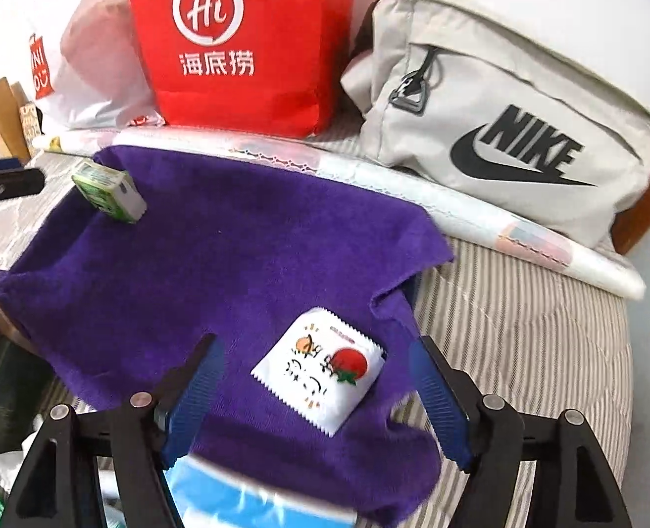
Operator: What's the range from the camera to the green tissue pack located at (110, 190) (millimeters)? Answer in a sentence.
Robot: The green tissue pack located at (110, 190) appears at a camera distance of 199 mm.
Operator: If you stretched a string from the green tissue pack located at (110, 190) straight to the surface at (242, 126), how long would it be (millimeters)? Answer in a sentence.
Robot: Going straight from the green tissue pack located at (110, 190) to the surface at (242, 126) covers 168 mm.
Operator: How far is the blue-and-white pack located at (252, 517) from me, looking through this camera (millimeters)? Answer in a sentence.
Robot: The estimated depth of the blue-and-white pack located at (252, 517) from the camera is 93 mm.
Operator: How far into the scene is the surface at (302, 350), counting from the camera (millimeters)? Answer in a sentence.
Robot: From the viewpoint of this photo, the surface at (302, 350) is 185 mm away.
Operator: how far past the beige Nike pouch located at (500, 121) is the surface at (276, 106), depth-wise
I need it in millimeters. Answer in a sentence.
Robot: From the camera, the surface at (276, 106) is more distant than the beige Nike pouch located at (500, 121) by 87 mm.
